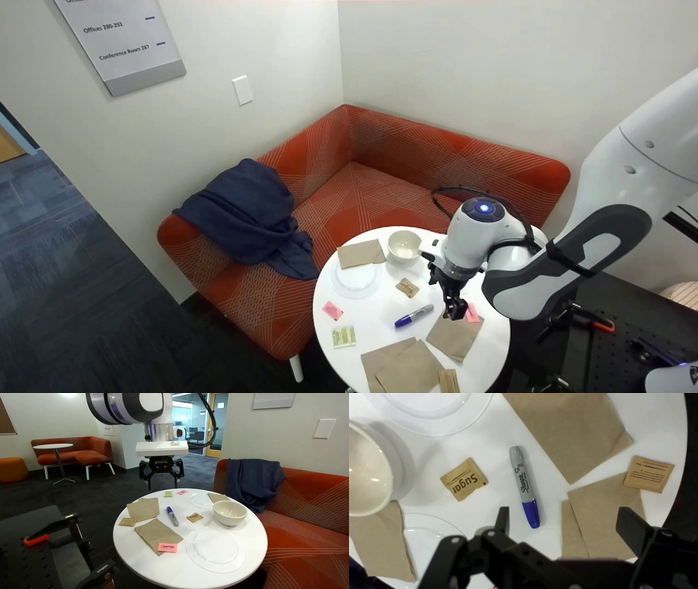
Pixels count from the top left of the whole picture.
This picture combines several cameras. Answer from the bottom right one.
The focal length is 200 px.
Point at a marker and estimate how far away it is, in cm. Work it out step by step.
Pixel: (524, 486)
Edge pixels: (514, 446), (535, 528)
Size in pixels = √((535 − 514)² + (528 − 446)²) = 85 px
True size ≈ 13.8 cm
Distance from the camera = focal length × true size / size in pixels = 200 × 13.8 / 85 = 32.5 cm
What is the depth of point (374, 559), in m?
0.372
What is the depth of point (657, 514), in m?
0.331
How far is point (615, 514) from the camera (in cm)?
33.2
